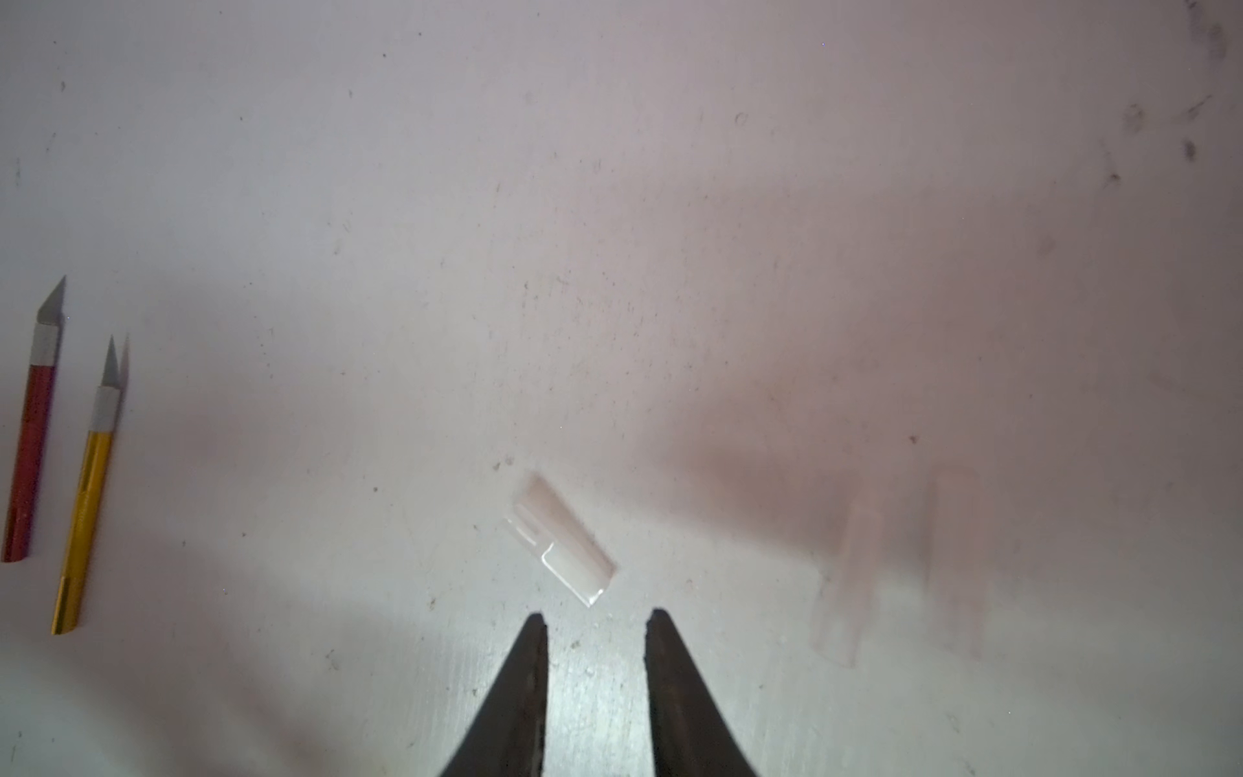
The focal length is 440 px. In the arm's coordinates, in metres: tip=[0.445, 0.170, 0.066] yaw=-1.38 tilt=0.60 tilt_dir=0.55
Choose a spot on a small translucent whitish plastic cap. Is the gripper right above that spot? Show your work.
Small translucent whitish plastic cap: pixel (561, 539)
Where the gripper would land: (640, 564)
Offset right in the picture ≈ -0.028 m
Offset up in the picture ≈ 0.006 m
Picture right, in the arm's axes = (cos(yaw), sin(yaw)) = (cos(-1.38), sin(-1.38)) = (0.190, -0.982)
Picture up, in the arm's axes = (-sin(yaw), cos(yaw)) = (0.982, 0.190)
Move = offset right × picture right + offset up × picture up = -0.028 × (0.190, -0.982) + 0.006 × (0.982, 0.190) = (0.001, 0.029) m
New position = tip + move = (0.445, 0.170) + (0.001, 0.029) = (0.446, 0.199) m
Distance to move = √(0.001² + 0.029²) = 0.029 m
Lined up (within 0.02 m)? 0.029 ≥ 0.02, so no
